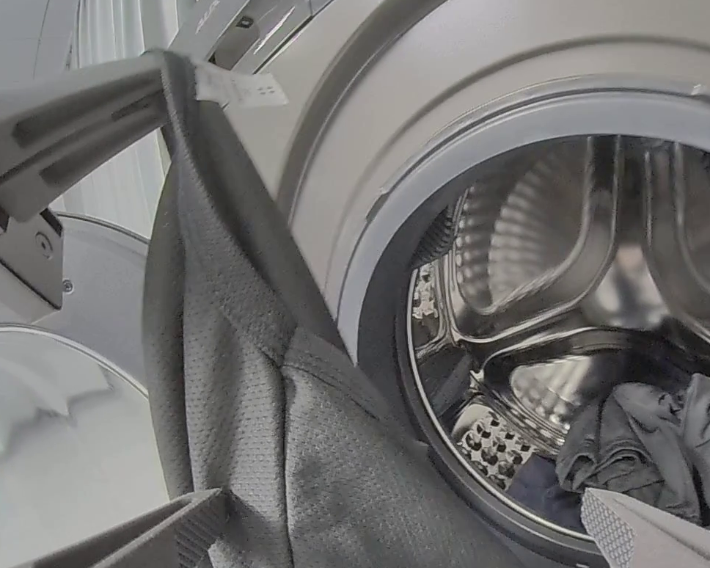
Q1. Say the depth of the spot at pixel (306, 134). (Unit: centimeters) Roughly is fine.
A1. 22 centimeters

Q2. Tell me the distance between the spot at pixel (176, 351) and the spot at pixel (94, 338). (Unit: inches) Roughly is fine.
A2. 7 inches

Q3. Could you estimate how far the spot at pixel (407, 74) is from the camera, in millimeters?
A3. 174 millimeters

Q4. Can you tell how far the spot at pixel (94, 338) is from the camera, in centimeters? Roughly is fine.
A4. 24 centimeters

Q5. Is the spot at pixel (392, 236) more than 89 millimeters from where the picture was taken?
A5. yes

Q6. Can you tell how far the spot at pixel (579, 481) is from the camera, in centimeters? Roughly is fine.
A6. 27 centimeters

